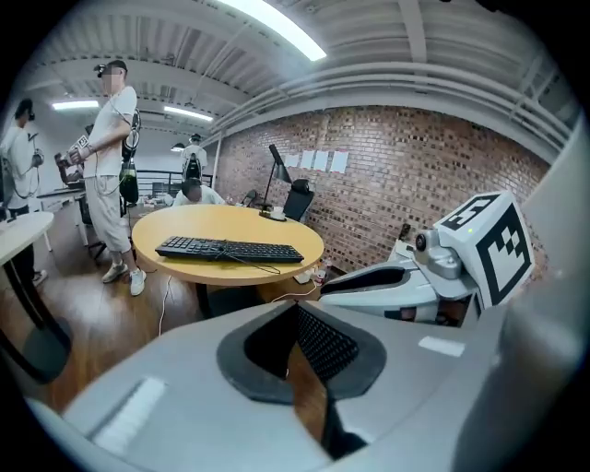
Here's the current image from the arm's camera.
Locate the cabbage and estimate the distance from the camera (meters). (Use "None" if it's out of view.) None
Estimate the camera's range to the brick wall @ <415, 174>. Measure in meters. (Use "None" if it's out of view.) Approximately 1.20 meters
